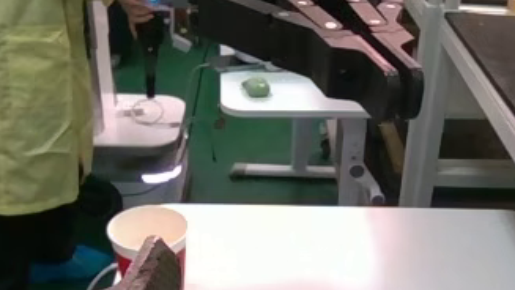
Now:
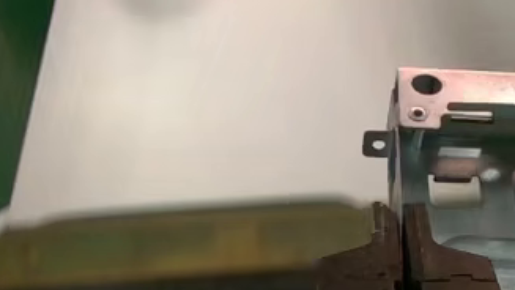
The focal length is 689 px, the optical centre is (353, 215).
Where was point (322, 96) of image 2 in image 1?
out of view
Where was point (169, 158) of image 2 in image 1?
out of view
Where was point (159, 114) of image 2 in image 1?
out of view
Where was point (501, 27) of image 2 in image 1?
out of view
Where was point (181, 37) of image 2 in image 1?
out of view
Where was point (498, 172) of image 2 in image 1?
out of view
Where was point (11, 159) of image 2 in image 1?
out of view
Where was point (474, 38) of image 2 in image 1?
out of view
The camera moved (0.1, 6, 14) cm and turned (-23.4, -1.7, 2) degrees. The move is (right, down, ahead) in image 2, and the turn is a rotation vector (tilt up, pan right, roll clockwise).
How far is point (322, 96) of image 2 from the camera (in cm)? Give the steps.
Match in image 1: out of view, so can't triangulate
Estimated depth ~ 48.3 cm
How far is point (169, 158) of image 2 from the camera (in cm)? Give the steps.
Match in image 1: out of view, so can't triangulate
Estimated depth ~ 45.3 cm
